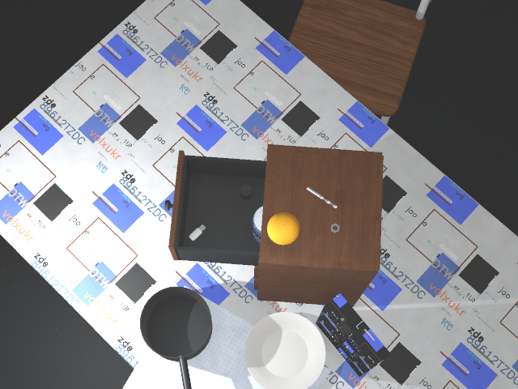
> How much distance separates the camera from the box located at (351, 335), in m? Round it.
Approximately 2.1 metres
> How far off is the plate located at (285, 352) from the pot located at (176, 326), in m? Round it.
Approximately 0.3 metres
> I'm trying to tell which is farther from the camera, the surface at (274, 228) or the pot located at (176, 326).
The pot located at (176, 326)
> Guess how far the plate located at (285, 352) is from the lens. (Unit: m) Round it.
Approximately 2.4 metres
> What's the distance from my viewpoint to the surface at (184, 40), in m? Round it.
Approximately 2.7 metres
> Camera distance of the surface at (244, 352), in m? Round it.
Approximately 2.4 metres
